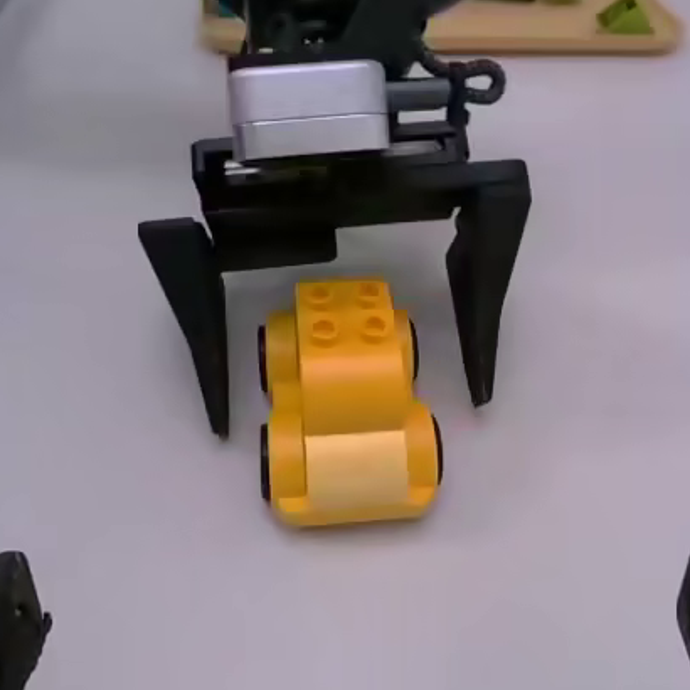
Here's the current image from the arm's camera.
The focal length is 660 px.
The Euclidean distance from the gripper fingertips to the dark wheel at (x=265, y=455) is 0.13 m.
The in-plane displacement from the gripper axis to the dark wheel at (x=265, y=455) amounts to 0.03 m left and 0.05 m down.
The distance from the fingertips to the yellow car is 0.11 m.
